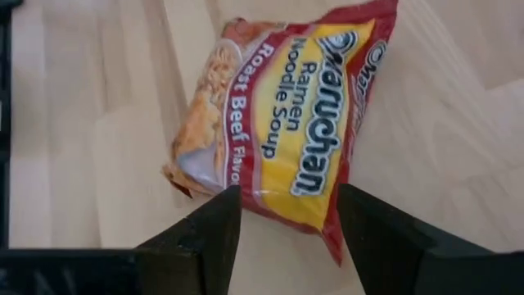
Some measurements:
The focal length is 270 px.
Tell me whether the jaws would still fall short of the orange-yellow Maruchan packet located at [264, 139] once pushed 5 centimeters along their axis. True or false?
False
